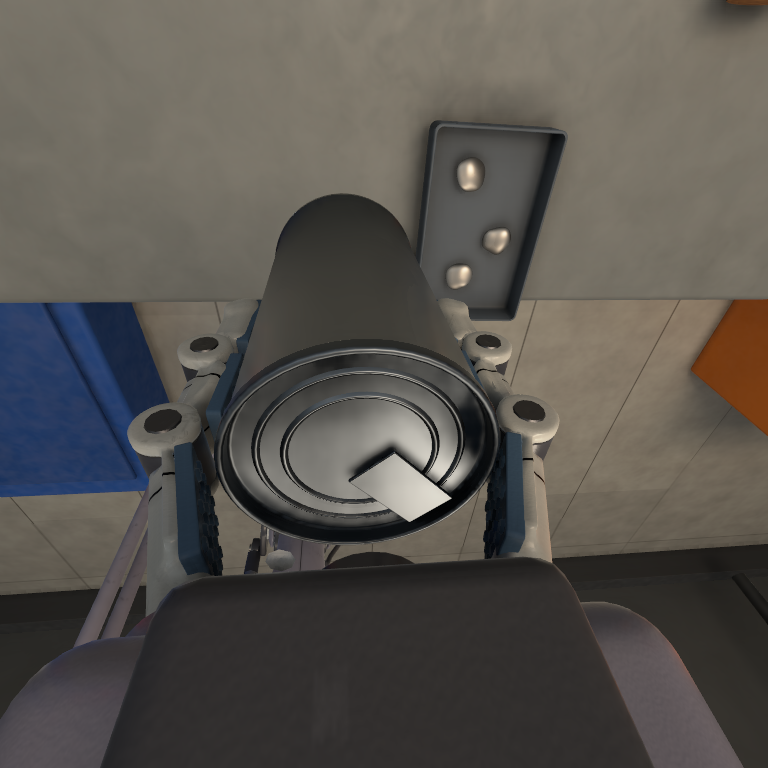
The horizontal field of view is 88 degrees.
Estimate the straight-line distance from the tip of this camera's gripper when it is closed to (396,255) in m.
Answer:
0.036

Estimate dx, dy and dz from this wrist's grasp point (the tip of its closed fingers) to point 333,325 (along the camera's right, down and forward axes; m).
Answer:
(0.002, 0.001, -0.062)

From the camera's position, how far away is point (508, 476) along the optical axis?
0.083 m

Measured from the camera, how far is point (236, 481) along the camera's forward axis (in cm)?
9.0

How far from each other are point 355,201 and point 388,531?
123 mm

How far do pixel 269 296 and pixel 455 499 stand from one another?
73 millimetres

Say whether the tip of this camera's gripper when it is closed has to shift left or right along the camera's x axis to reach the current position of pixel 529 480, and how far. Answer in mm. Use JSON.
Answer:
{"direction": "right", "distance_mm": 42}

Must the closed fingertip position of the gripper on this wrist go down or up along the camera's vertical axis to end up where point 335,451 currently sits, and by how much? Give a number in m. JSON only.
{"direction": "down", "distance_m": 0.027}

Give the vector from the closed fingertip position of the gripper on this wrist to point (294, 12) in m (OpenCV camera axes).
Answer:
(-0.069, -0.323, 0.222)

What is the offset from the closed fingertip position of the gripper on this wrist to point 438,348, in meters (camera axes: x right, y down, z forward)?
(0.023, 0.005, -0.060)

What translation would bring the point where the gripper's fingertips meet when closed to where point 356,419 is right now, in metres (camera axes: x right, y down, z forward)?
(0.006, 0.020, -0.055)

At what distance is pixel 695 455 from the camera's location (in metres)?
2.244

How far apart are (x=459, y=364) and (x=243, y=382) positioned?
4.3cm

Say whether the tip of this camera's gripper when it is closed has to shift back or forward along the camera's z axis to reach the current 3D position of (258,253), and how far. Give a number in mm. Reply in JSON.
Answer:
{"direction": "forward", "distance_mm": 352}

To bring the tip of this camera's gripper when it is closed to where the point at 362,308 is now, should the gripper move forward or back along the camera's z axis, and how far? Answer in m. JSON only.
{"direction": "back", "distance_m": 0.056}

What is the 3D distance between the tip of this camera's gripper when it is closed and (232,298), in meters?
0.440

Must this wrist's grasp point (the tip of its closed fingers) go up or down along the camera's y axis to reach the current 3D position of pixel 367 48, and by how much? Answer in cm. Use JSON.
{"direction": "up", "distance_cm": 30.8}

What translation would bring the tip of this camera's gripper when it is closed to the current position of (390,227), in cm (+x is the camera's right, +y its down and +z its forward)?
(1.4, -4.5, 0.7)

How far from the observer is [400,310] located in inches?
3.37

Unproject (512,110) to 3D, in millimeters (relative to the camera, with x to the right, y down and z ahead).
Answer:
(136, -289, 422)
